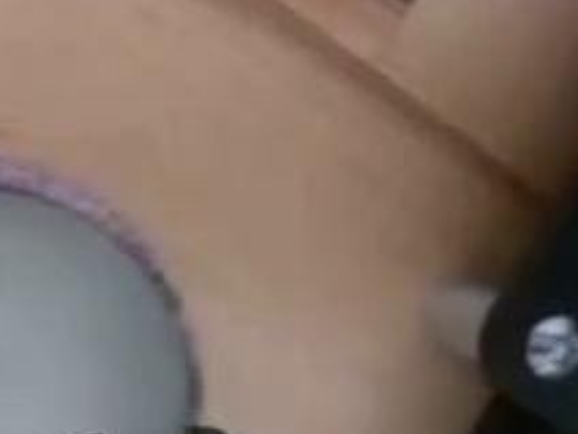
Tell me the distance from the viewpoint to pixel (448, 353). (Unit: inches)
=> That's 6.6 inches.
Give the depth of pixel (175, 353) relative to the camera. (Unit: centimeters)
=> I'd say 14.8 centimeters.
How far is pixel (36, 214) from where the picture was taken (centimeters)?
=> It's about 13.7 centimeters away.
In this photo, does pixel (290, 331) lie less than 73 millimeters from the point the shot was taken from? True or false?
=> False.
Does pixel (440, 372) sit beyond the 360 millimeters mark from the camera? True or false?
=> False.
